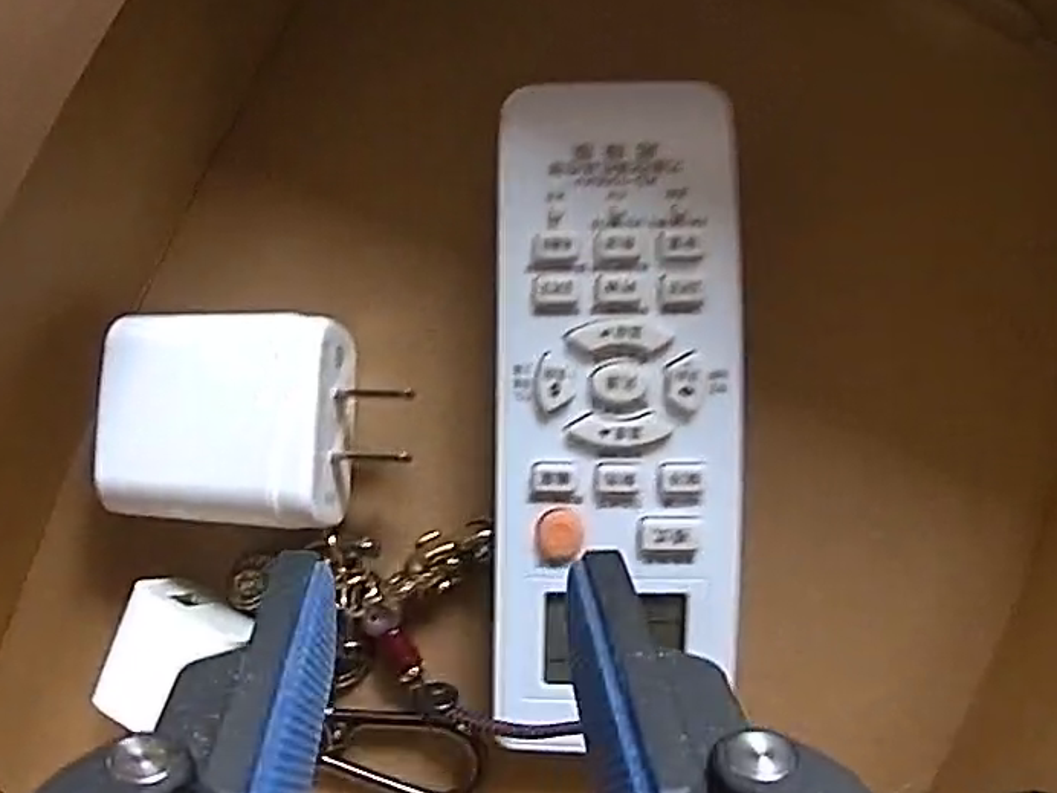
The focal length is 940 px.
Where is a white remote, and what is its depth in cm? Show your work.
Location: (619, 225)
Edges: (498, 403), (741, 403)
Apparent size = 741 - 498 = 243 px
Physical size ≈ 4.6 cm
Depth = focal length · physical size / apparent size = 940 · 4.6 / 243 = 17.8 cm
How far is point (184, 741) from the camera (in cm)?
8.0
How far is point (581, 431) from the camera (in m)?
0.17
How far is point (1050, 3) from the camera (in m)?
0.18
